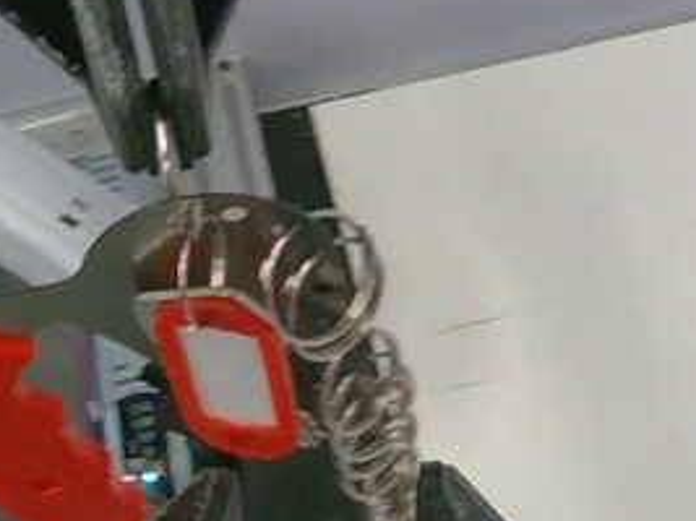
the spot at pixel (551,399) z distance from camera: 64.5 centimetres
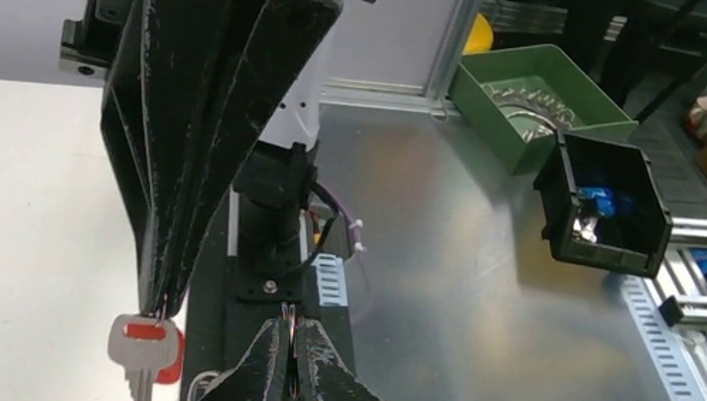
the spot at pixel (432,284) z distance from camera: 69.6 centimetres
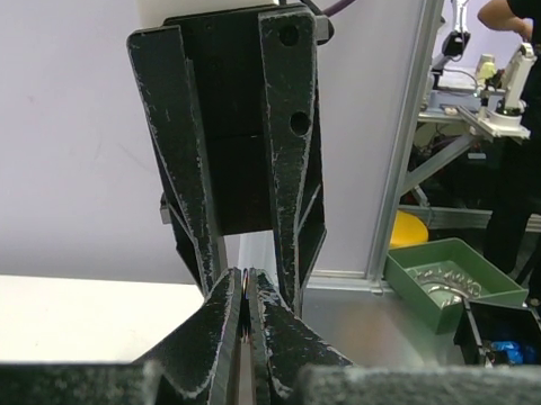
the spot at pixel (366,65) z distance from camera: 81.8 centimetres
